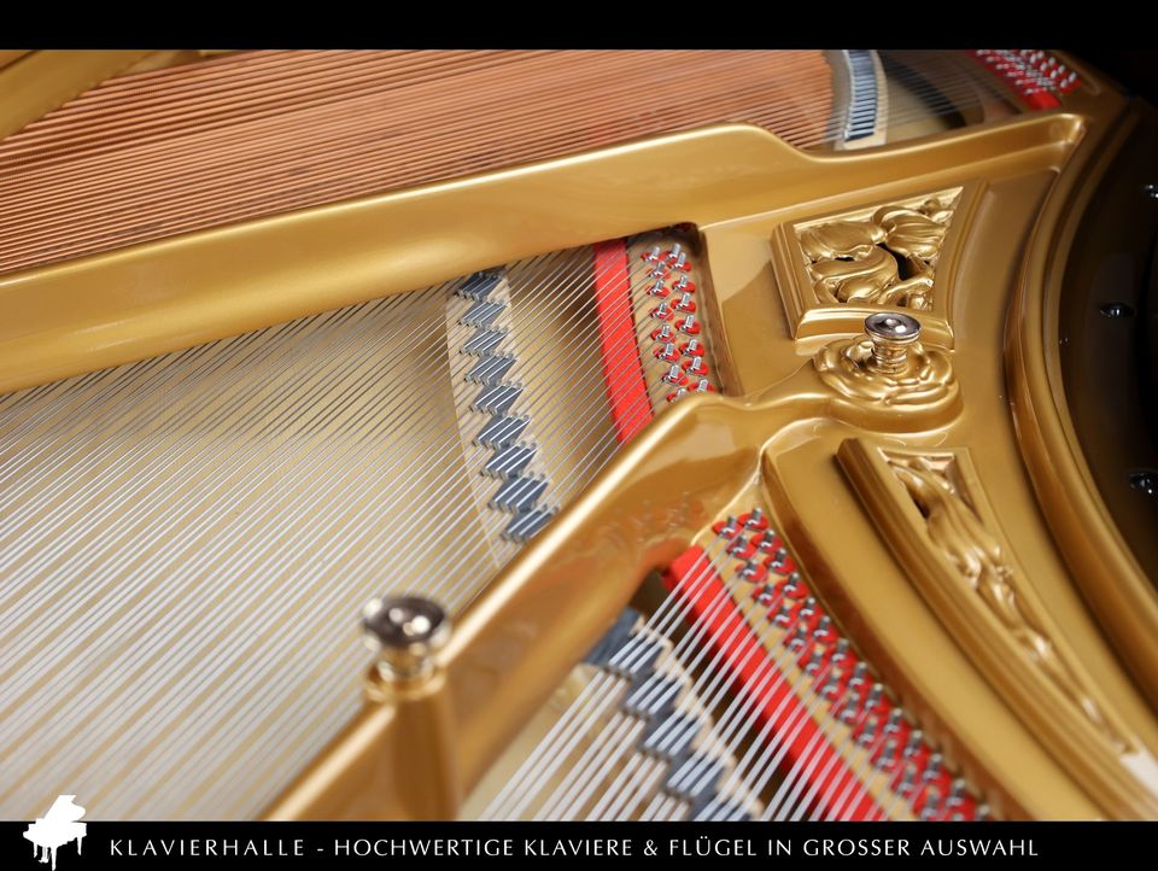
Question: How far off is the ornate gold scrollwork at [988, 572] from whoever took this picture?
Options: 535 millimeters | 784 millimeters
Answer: 784 millimeters

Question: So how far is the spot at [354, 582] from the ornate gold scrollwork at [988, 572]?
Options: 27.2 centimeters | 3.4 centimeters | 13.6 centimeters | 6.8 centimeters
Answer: 27.2 centimeters

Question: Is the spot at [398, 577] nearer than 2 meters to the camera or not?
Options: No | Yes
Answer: Yes

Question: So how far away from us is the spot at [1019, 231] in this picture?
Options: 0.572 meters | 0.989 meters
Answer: 0.989 meters

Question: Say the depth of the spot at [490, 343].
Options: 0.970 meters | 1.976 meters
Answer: 0.970 meters

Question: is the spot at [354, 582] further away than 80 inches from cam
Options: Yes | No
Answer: No

